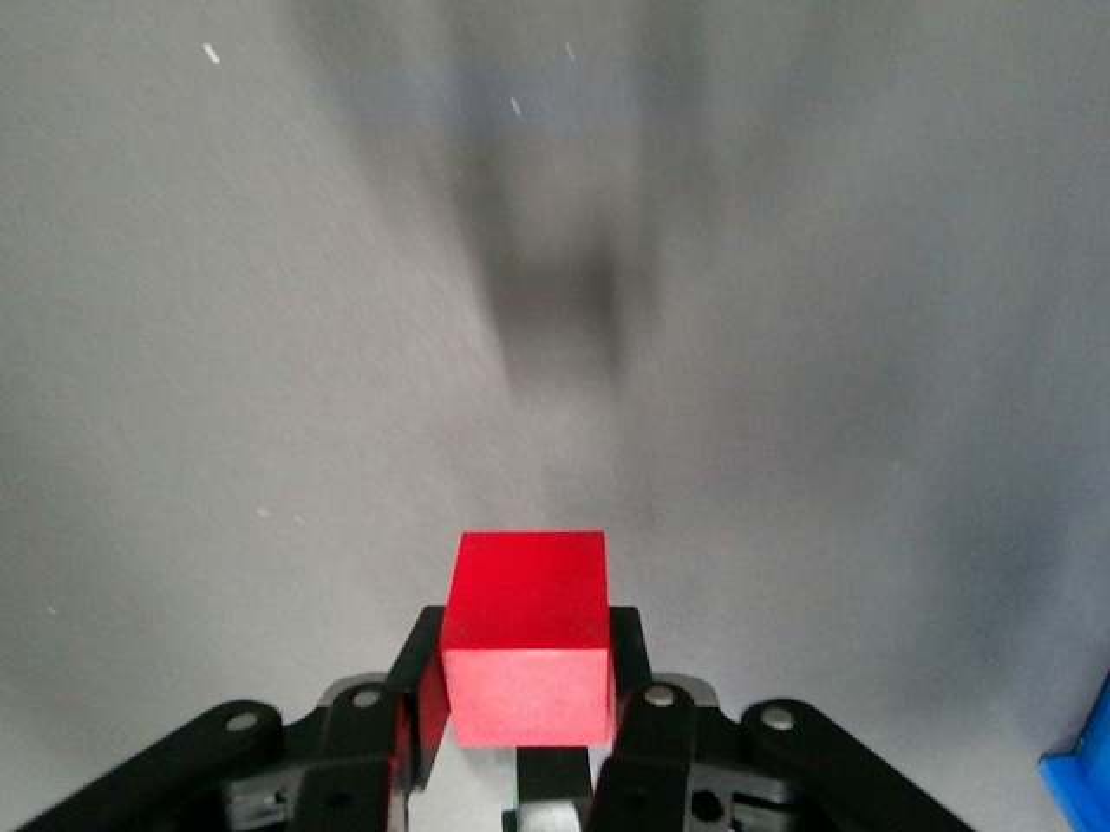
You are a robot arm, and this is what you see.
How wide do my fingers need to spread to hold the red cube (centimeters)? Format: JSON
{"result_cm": 3.5}
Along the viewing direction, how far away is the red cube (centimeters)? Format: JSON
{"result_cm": 13.7}
